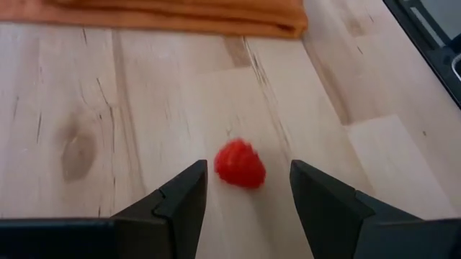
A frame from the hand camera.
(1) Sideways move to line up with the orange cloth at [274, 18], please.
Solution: right 2.0 cm
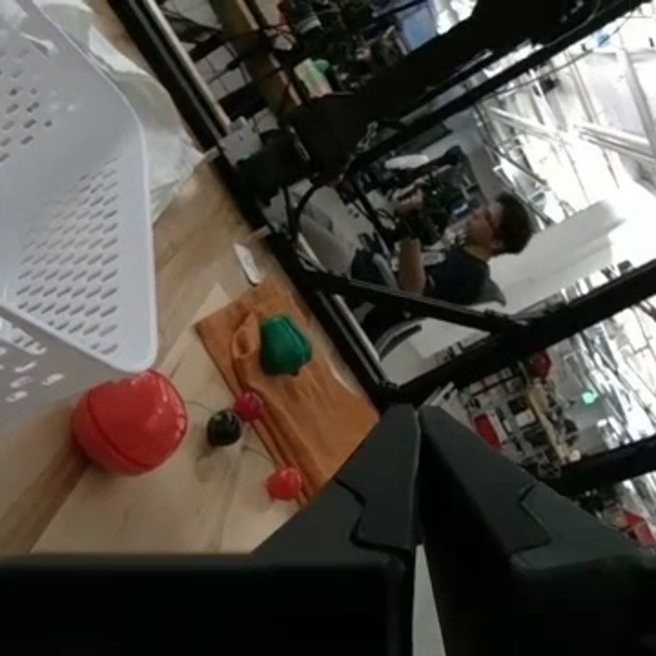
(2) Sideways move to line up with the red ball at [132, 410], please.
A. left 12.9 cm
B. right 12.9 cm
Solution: A. left 12.9 cm
